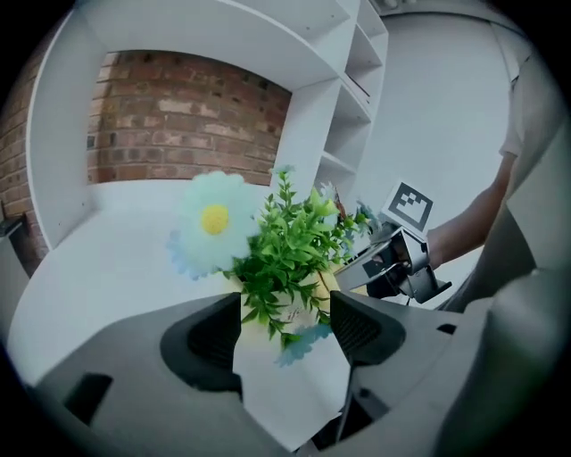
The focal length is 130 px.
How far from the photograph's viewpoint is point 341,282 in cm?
16.7

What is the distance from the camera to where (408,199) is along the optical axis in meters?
0.135

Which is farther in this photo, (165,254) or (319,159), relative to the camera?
(319,159)

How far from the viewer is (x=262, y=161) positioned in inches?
23.38

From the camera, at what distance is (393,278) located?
0.510 ft

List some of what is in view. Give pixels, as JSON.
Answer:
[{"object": "pot", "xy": [300, 313]}]

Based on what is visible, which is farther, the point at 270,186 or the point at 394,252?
the point at 270,186

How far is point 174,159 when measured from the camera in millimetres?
378

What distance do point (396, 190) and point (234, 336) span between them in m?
0.228

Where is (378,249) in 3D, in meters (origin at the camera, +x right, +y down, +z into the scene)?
(0.113, 0.027, 0.146)

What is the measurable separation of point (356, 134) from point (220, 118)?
22.98 inches

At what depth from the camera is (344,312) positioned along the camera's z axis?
68 mm

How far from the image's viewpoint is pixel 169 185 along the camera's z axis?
0.354 metres

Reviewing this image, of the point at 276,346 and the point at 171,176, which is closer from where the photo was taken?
the point at 276,346

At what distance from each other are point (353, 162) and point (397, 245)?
54.6 centimetres

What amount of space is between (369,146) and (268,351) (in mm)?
729

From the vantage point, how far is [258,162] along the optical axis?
0.587m

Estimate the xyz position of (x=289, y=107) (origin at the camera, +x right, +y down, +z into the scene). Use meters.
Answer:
(0.012, -0.493, 0.445)
